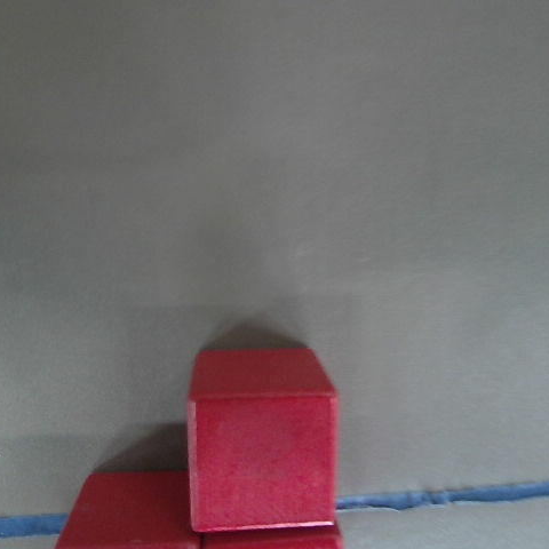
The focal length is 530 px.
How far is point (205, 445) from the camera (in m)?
0.17
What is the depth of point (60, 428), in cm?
22.5
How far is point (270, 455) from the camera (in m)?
0.17
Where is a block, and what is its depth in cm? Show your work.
Location: (262, 406)
Edges: (189, 441), (336, 438)
Size in pixels = √((336 − 189)² + (441 − 438)²) = 147 px
Physical size ≈ 4.8 cm
Depth = focal length × physical size / size in pixels = 530 × 4.8 / 147 = 17.3 cm
